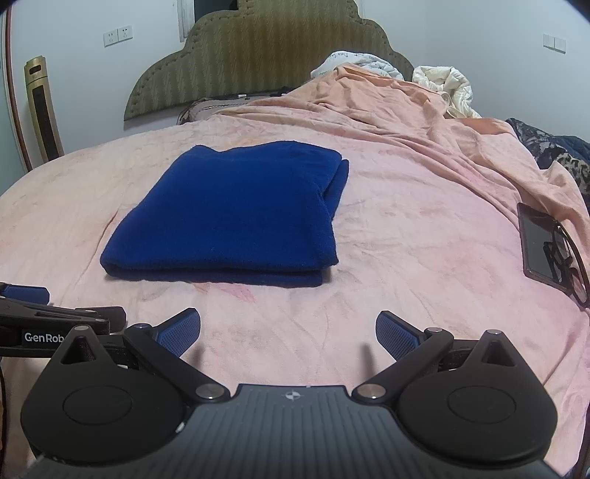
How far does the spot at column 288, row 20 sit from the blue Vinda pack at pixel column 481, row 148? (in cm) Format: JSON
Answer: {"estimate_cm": null}
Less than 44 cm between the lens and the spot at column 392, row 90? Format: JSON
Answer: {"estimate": false}
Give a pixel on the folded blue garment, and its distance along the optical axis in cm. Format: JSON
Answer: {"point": [236, 213], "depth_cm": 24.5}
